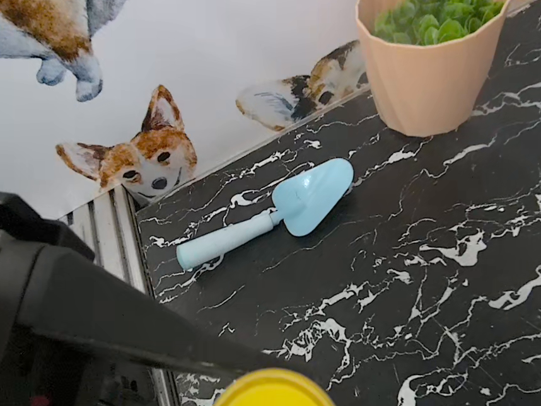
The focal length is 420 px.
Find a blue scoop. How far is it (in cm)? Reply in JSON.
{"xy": [311, 192], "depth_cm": 43.8}
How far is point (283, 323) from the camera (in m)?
0.388
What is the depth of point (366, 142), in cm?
47.4
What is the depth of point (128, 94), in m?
0.469
